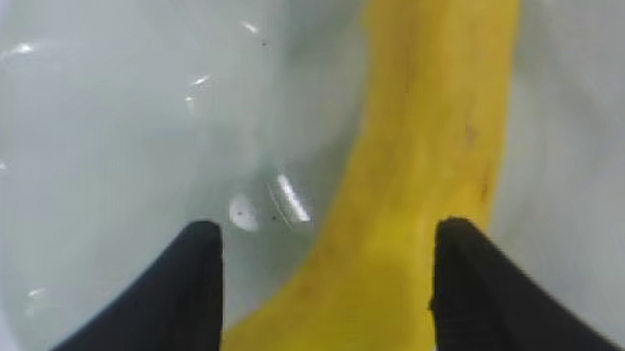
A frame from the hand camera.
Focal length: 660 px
Best lateral move for the gripper to clear the yellow banana at (443, 61): left.
The pale green plate at (141, 61), when compared with the yellow banana at (443, 61) in the photo, sits on the left.
